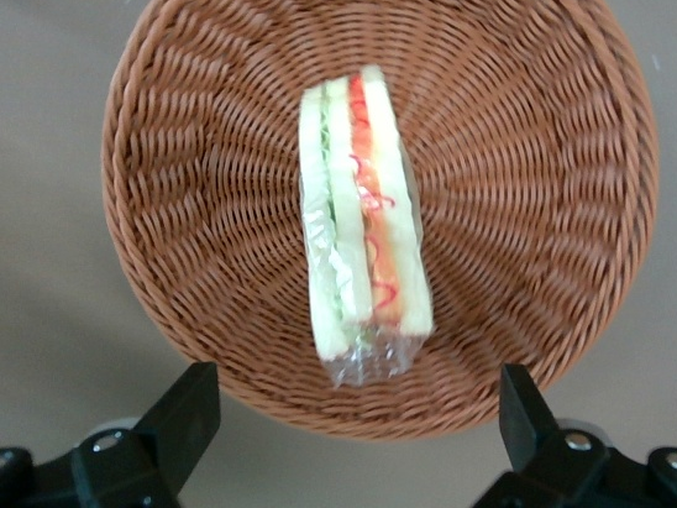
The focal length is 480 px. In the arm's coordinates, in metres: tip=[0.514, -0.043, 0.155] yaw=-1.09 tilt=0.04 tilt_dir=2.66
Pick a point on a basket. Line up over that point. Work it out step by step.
Basket: at (507, 59)
Where the gripper would land: (370, 334)
Error right in the picture ~ 0.075 m
Error up in the picture ~ 0.120 m
Picture right, in the arm's axes = (cos(yaw), sin(yaw)) = (cos(-1.09), sin(-1.09)) = (0.462, -0.887)
Picture up, in the arm's axes = (-sin(yaw), cos(yaw)) = (0.887, 0.462)
Move = error right * picture right + error up * picture up = 0.075 * (0.462, -0.887) + 0.120 * (0.887, 0.462) = (0.141, -0.011) m
Goal = tip + move = (0.514, -0.043) + (0.141, -0.011) = (0.655, -0.054) m
Length of the move = sqrt(0.141**2 + (-0.011)**2) = 0.141 m
Lined up to begin with (within 0.02 m)? 0.141 >= 0.02, so no
